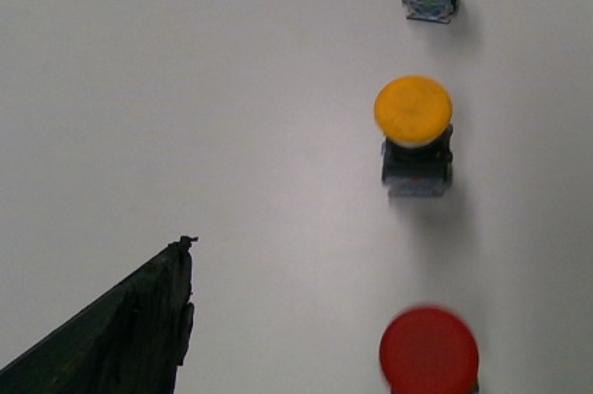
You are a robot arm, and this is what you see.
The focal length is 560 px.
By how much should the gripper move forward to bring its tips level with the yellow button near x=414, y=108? 16.1 cm.
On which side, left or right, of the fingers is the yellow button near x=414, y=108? Right.
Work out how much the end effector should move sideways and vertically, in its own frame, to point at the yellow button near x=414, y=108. 1.2 cm to the right, then 5.2 cm down.
